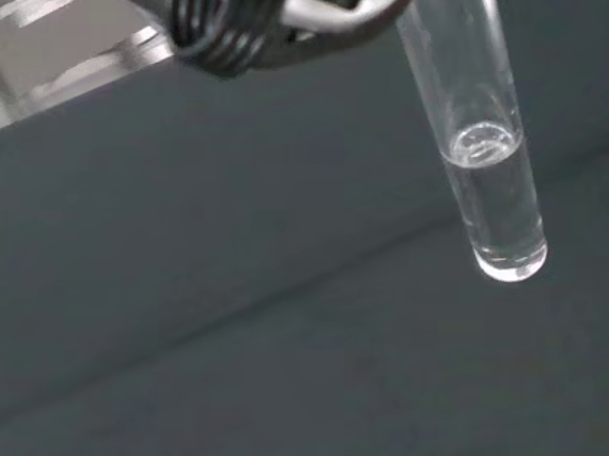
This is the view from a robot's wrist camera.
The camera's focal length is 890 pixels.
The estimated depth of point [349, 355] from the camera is 0.51 m.
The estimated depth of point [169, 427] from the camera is 0.50 m.
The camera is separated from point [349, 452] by 0.47 m.
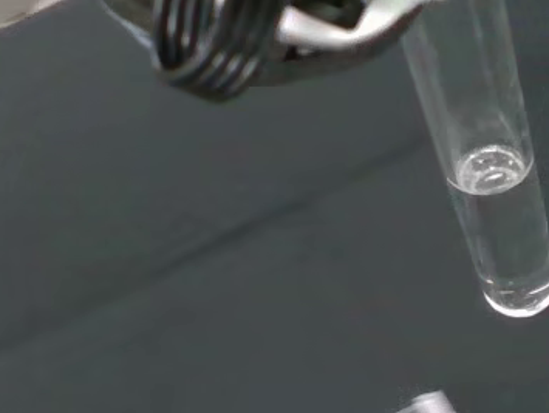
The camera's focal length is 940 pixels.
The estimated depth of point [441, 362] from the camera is 0.44 m.
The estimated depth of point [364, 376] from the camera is 0.44 m.
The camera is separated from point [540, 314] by 0.44 m.
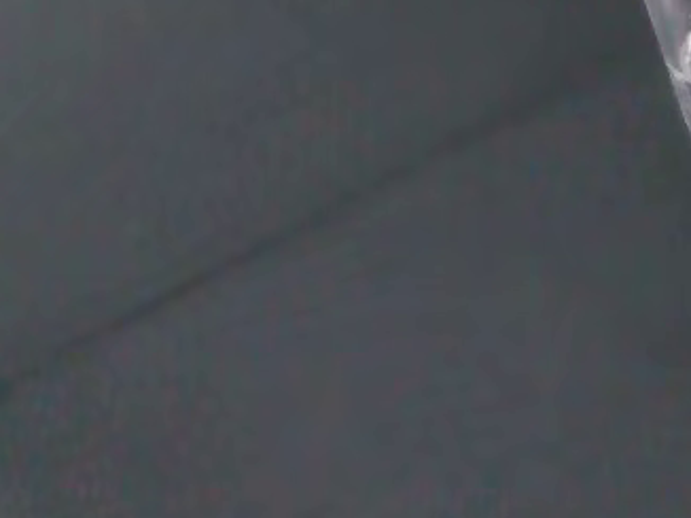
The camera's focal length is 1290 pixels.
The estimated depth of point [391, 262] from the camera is 0.54 m.
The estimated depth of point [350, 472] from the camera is 0.48 m.
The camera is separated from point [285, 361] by 0.52 m.
